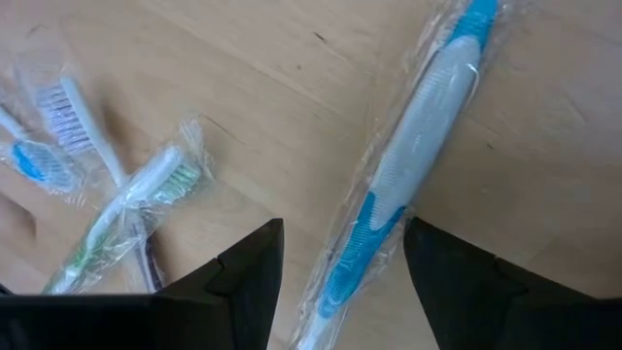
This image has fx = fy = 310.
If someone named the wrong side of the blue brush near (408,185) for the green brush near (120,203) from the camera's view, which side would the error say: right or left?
right
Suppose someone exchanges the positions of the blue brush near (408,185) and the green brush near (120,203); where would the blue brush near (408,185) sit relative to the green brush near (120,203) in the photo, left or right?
left
